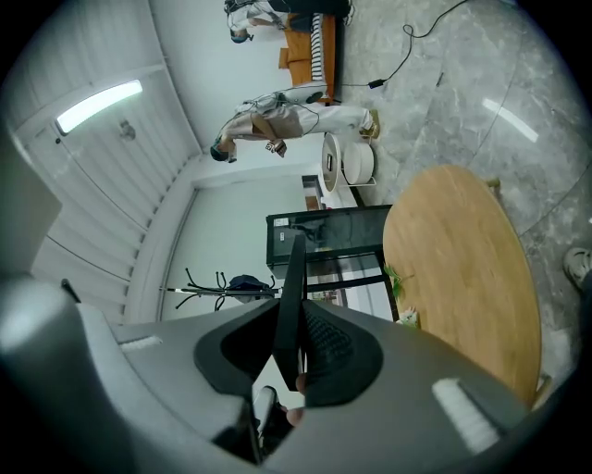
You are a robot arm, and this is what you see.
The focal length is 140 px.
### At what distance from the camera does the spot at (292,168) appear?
1.99 meters.

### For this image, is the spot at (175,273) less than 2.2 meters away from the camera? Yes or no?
Yes.

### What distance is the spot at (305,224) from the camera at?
0.96 meters.

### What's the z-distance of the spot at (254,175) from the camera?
2.04 meters.

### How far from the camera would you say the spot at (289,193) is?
1.90 meters.

